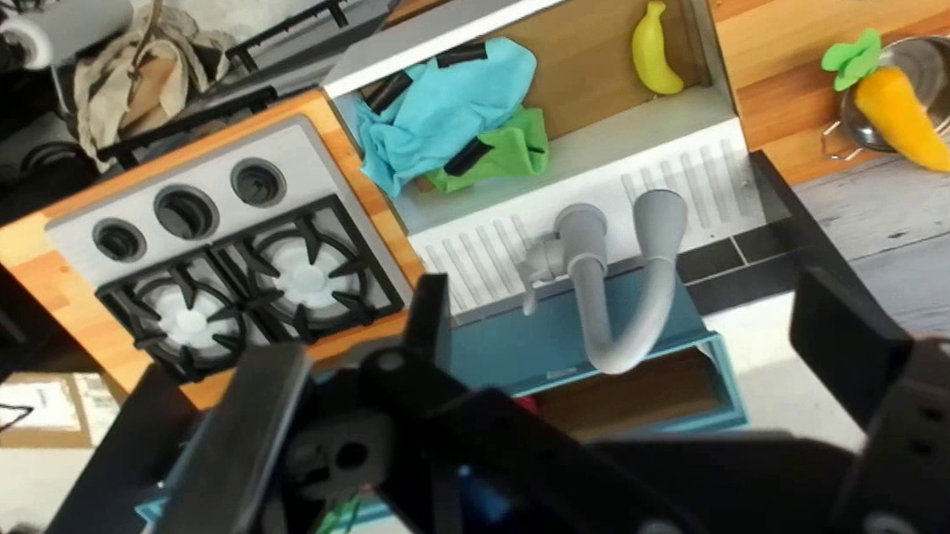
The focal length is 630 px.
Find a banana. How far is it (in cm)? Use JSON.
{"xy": [651, 55], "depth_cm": 58.3}
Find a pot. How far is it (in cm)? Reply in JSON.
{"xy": [927, 66], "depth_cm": 50.1}
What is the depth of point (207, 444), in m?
0.092
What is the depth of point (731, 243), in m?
0.601
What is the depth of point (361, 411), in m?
0.110
